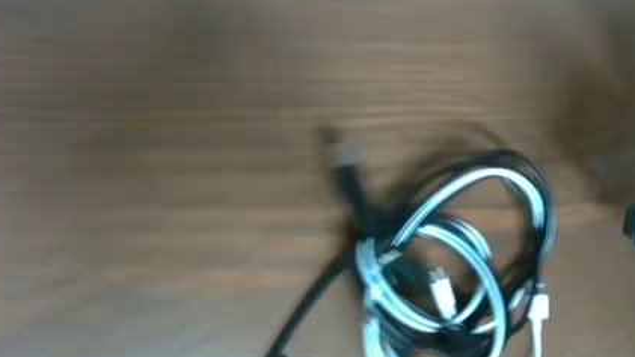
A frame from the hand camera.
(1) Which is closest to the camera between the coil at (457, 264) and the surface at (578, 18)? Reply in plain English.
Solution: Between the coil at (457, 264) and the surface at (578, 18), the lens is nearest to the coil at (457, 264).
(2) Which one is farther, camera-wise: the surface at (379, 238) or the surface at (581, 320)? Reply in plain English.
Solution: Of the surface at (379, 238) and the surface at (581, 320), the one farther from the camera is the surface at (581, 320).
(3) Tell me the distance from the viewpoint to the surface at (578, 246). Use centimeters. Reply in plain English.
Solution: The surface at (578, 246) sits 30.8 cm from the camera.
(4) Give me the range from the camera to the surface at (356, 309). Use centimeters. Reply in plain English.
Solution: Relative to the camera, the surface at (356, 309) sits at a depth of 25.3 cm.
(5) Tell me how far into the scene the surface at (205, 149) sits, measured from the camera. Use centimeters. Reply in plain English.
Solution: The range from the camera to the surface at (205, 149) is 24.4 cm.
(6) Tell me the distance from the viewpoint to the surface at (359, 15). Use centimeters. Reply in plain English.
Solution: Looking through the camera, the surface at (359, 15) is about 28.6 cm away.
